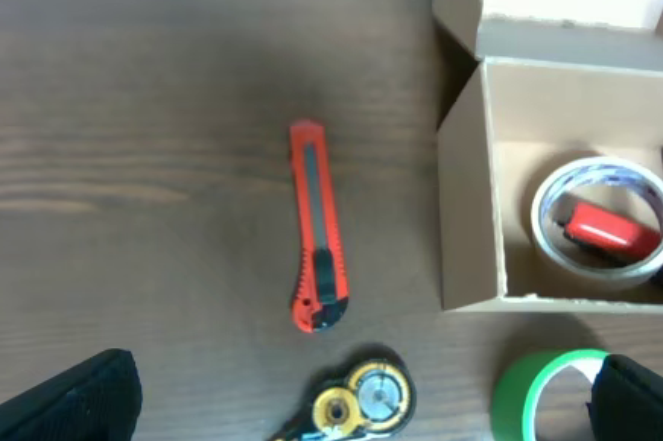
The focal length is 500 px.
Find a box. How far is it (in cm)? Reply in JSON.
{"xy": [630, 63], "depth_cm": 31.6}
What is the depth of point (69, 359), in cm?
31.4
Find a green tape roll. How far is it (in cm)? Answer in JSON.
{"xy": [522, 382], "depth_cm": 31.3}
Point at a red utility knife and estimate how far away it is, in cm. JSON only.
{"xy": [320, 303], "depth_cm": 33.0}
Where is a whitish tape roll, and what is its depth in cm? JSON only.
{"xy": [599, 169], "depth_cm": 36.2}
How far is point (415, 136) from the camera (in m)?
0.40
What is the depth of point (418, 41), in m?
0.43
